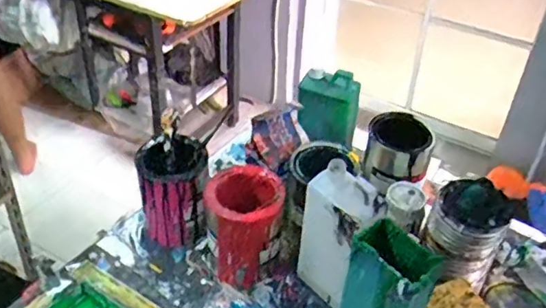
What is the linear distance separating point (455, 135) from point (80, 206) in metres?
1.71

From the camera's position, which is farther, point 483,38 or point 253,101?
point 253,101

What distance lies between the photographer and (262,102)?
101.79 inches

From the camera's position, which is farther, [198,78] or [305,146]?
[198,78]

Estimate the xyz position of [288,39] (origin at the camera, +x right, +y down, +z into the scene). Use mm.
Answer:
(68, -508, 2399)

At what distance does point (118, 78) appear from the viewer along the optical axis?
7.559ft

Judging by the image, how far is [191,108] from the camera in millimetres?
2348

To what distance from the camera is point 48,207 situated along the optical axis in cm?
228.9

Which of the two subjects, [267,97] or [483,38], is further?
[267,97]

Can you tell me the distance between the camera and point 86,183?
7.733ft

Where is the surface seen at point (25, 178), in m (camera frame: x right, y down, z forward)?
(-1.000, 0.097, 2.232)

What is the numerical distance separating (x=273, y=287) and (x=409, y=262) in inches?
8.91

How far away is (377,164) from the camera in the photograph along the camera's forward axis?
3.000ft

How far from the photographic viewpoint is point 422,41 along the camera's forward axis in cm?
221.2

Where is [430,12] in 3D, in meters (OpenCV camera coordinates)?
(0.606, -0.543, 2.064)

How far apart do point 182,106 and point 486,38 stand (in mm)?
1255

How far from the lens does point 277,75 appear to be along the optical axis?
2526 millimetres

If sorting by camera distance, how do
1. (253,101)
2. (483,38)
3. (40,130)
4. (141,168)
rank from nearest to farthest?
1. (141,168)
2. (483,38)
3. (40,130)
4. (253,101)

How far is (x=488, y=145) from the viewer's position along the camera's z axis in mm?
2451

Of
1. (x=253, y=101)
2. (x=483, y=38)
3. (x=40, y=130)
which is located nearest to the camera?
(x=483, y=38)

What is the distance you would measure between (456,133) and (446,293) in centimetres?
186.9

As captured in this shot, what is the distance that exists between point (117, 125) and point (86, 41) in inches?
13.99

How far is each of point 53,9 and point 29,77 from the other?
443 millimetres
